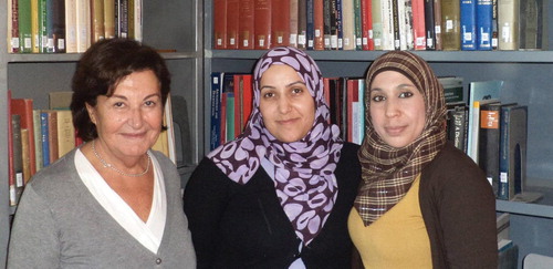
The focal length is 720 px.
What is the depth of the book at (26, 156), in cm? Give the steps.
Opposite edges: (23, 128), (27, 182)
Real span ≈ 17.9 cm
Apparent span = √((27 − 23)² + (182 − 128)²) = 54 px
Distance = focal length × real span / apparent span = 720 × 17.9 / 54 = 238.7 cm
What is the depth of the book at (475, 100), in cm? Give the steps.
Opposite edges: (494, 80), (476, 162)
Real span ≈ 29.2 cm
Apparent span = √((494 − 476)² + (162 − 80)²) = 84 px
Distance = focal length × real span / apparent span = 720 × 29.2 / 84 = 250.3 cm
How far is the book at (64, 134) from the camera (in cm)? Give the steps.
Opposite edges: (61, 110), (63, 155)
Real span ≈ 15.9 cm
Apparent span = √((63 − 61)² + (155 − 110)²) = 45 px
Distance = focal length × real span / apparent span = 720 × 15.9 / 45 = 254.4 cm
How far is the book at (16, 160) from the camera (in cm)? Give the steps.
Opposite edges: (15, 115), (16, 205)
Real span ≈ 29.3 cm
Apparent span = √((16 − 15)² + (205 − 115)²) = 90 px
Distance = focal length × real span / apparent span = 720 × 29.3 / 90 = 234.4 cm
